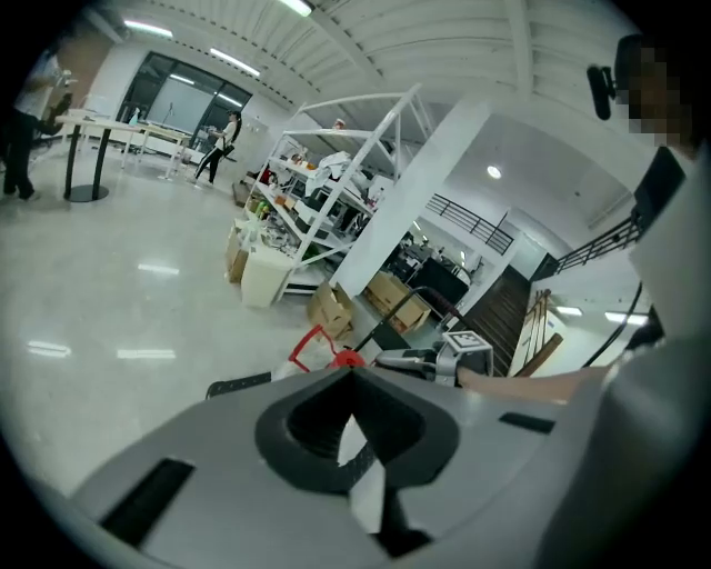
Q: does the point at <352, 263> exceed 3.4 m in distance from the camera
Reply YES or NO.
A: NO
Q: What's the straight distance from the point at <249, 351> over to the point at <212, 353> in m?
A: 0.212 m
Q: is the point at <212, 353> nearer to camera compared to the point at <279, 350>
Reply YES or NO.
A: YES
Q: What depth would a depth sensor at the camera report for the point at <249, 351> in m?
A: 0.875 m
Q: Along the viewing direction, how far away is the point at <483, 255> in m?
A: 5.426 m
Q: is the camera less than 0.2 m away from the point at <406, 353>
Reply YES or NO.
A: NO
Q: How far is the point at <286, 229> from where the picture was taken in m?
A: 2.268 m
